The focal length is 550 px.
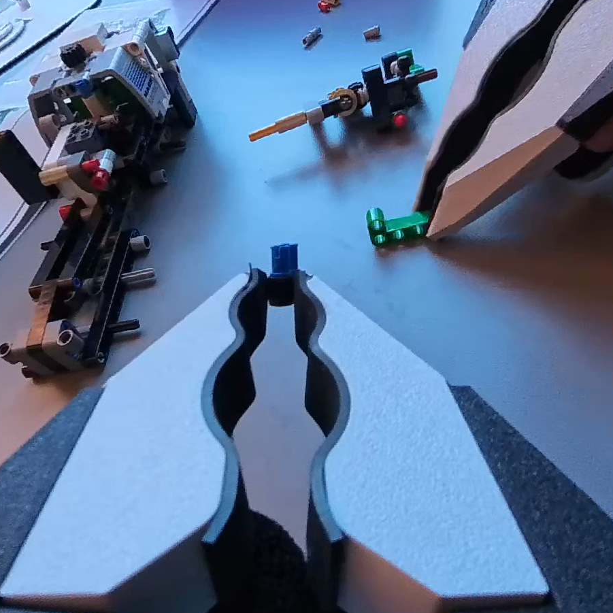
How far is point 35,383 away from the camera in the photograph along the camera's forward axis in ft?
0.808

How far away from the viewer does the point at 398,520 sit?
72 millimetres

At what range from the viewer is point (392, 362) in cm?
10.3

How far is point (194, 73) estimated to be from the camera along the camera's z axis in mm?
405

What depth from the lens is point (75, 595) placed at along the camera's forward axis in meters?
0.061

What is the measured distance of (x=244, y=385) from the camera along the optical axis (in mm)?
106
